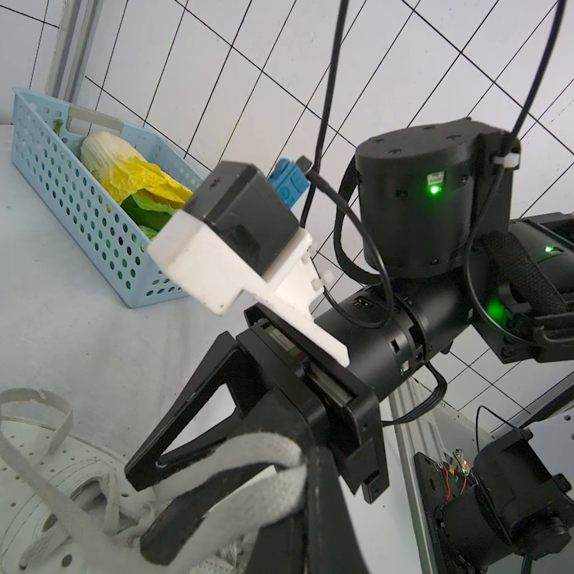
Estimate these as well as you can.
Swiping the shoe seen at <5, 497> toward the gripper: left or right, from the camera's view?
right
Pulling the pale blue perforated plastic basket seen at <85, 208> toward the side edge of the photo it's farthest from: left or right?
right
